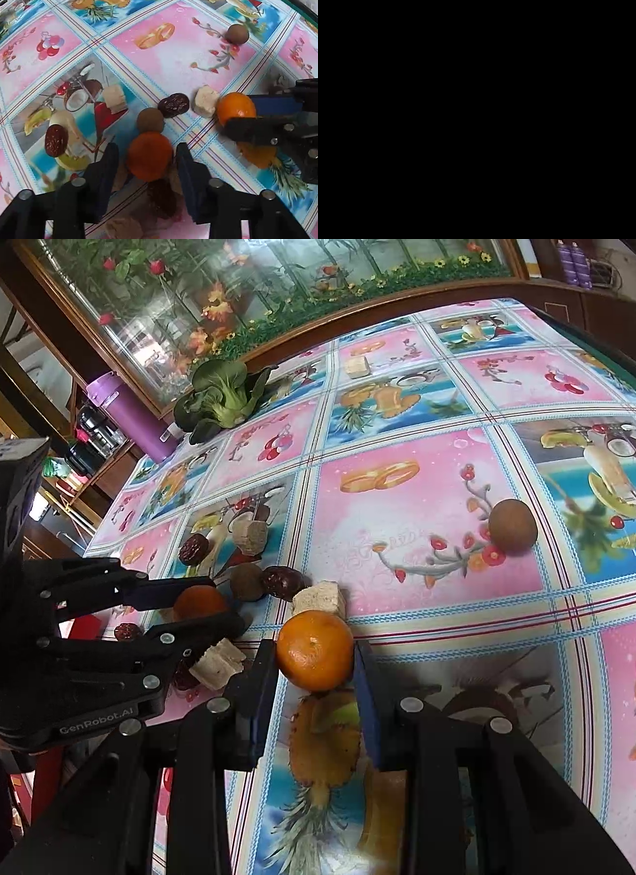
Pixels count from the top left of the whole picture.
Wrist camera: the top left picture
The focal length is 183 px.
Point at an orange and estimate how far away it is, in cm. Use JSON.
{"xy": [149, 155], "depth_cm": 11.0}
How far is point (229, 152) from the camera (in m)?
0.137
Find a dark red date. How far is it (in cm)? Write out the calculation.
Location: (173, 105)
Edges: (160, 112), (188, 98)
Size in the image = √((188 - 160)² + (112 - 98)²) = 31 px
Real size ≈ 2.6 cm
Distance = focal length · real size / size in the image = 183 · 2.6 / 31 = 15.3 cm
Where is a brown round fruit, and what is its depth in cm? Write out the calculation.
Location: (150, 119)
Edges: (136, 120), (163, 119)
Size in the image = √((163 - 136)² + (120 - 119)²) = 27 px
Real size ≈ 2.1 cm
Distance = focal length · real size / size in the image = 183 · 2.1 / 27 = 14.2 cm
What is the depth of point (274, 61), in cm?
17.6
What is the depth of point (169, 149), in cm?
11.6
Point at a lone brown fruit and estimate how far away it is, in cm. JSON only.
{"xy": [237, 34], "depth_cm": 17.6}
